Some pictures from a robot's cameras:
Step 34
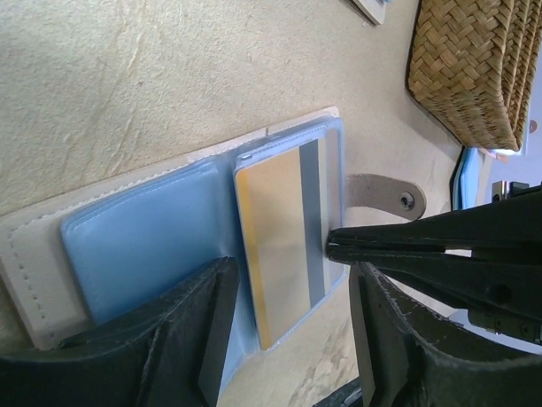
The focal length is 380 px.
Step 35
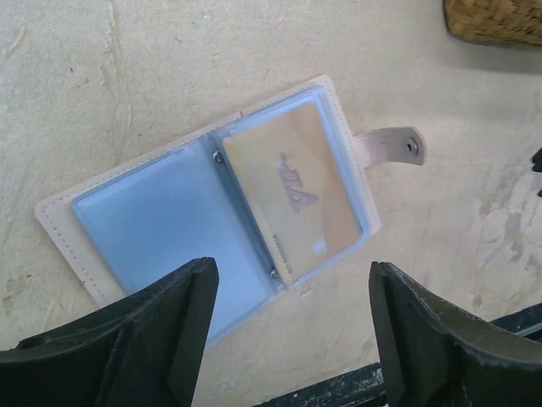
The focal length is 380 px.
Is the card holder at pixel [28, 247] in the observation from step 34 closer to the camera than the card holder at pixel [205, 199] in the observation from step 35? yes
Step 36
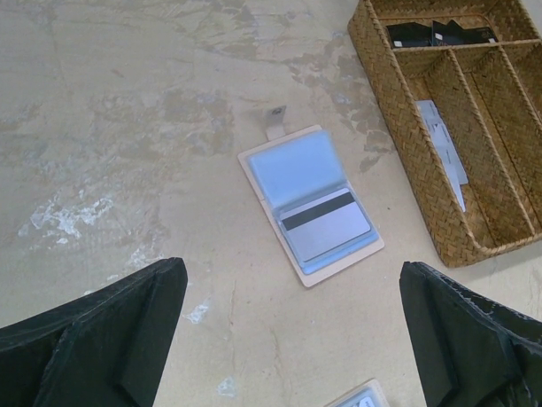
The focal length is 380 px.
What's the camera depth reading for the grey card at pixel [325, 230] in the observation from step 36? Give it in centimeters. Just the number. 39.7
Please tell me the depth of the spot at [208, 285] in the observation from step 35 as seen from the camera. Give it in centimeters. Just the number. 14.1
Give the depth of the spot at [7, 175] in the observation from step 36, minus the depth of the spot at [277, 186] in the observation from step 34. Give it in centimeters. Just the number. 21.8
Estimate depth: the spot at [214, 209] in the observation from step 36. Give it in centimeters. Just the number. 39.6
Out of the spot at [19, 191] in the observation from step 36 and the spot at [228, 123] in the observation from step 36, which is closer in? spot at [19, 191] in the observation from step 36
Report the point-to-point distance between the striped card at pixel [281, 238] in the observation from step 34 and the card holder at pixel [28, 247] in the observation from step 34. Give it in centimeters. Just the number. 9.1
